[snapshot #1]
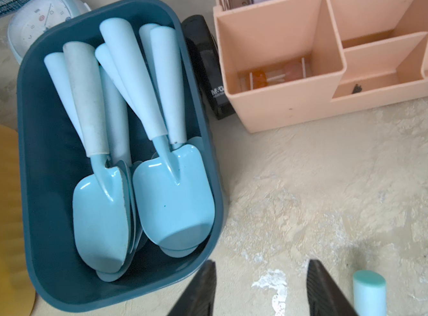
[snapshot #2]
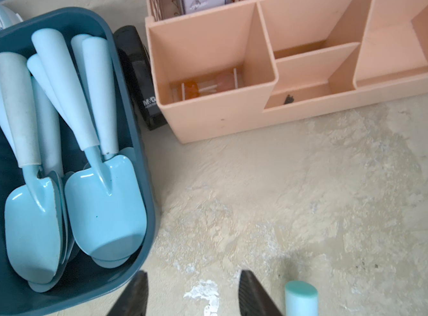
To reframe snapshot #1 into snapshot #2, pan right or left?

right

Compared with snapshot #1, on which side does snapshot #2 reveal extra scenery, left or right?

right

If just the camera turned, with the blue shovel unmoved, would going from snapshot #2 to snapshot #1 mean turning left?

yes

